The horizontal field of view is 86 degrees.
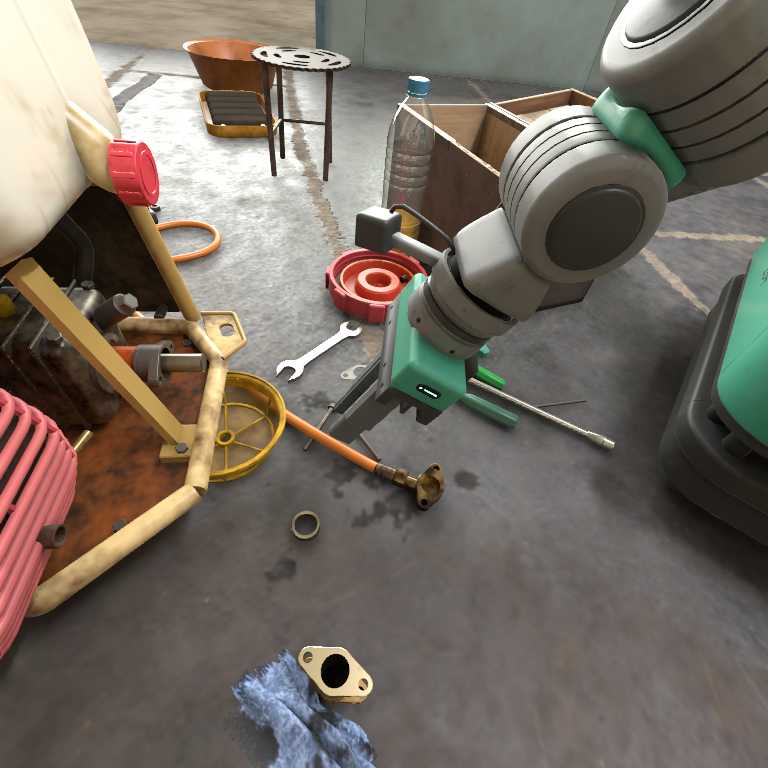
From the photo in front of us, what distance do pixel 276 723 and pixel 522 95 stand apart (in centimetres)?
238.9

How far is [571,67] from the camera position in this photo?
6.728 feet

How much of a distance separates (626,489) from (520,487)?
139mm

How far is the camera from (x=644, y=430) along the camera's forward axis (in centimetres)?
58.5

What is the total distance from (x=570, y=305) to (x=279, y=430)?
0.602m

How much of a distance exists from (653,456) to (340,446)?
0.423 meters

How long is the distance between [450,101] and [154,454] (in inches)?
73.65

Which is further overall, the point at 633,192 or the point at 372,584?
the point at 372,584

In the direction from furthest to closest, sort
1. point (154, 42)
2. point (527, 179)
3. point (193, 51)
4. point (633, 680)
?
1. point (154, 42)
2. point (193, 51)
3. point (633, 680)
4. point (527, 179)

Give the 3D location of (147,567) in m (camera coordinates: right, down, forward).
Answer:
(-0.230, 0.179, 0.399)

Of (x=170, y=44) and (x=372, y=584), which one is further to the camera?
(x=170, y=44)

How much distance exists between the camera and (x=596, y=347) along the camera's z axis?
702mm

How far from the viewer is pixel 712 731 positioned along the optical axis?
0.357 meters

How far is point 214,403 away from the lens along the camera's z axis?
445 mm

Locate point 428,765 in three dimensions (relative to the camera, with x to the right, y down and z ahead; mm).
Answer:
(35, 301, 324)

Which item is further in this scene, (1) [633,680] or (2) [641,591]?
(2) [641,591]

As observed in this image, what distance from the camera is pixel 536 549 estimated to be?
451mm

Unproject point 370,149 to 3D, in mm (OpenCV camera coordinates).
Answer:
(-41, -706, 1234)

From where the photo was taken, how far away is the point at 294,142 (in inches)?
47.58

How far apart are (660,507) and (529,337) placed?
0.318 m

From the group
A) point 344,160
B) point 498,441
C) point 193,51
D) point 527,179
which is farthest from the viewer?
point 193,51

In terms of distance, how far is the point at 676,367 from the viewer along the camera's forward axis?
2.256 ft

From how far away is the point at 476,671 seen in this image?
0.369 meters
